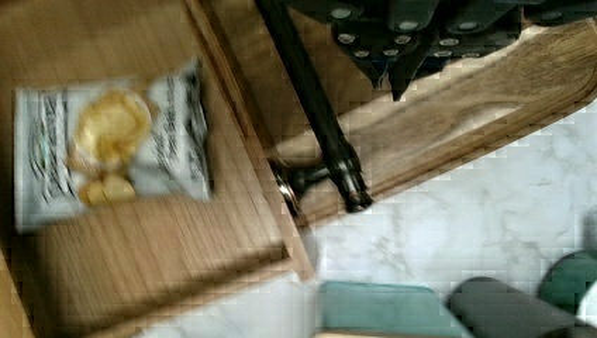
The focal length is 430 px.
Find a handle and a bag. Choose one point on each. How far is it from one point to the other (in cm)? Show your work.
Handle: pixel (317, 106), depth ≈ 34.9 cm
Bag: pixel (111, 151), depth ≈ 36.5 cm
Offset in the image plane ≈ 17.5 cm
Depth offset = 36.5 − 34.9 = 1.6 cm
Total distance = √(offset in the image plane² + depth offset²) = √(17.5² + 1.6²) = 17.6 cm
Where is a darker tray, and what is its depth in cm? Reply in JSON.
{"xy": [478, 106], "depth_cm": 40.9}
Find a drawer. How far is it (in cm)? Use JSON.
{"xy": [154, 247], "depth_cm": 40.7}
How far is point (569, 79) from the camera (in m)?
0.402
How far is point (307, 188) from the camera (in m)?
0.345
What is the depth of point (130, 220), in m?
0.410
